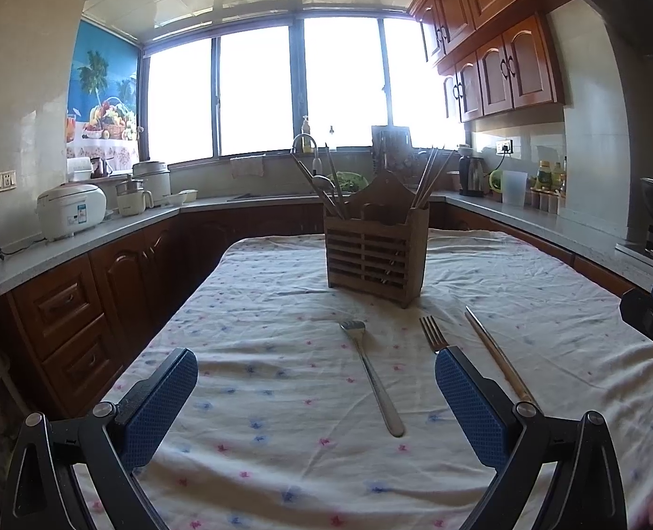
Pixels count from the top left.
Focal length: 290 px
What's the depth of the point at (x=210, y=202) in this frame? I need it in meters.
1.550m
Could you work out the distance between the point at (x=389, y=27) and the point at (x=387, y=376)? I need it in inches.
98.2in
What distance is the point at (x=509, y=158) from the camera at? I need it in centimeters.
148.6cm
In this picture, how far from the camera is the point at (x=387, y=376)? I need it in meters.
0.261m
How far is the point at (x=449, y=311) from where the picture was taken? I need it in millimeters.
376mm
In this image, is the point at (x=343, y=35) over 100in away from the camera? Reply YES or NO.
NO
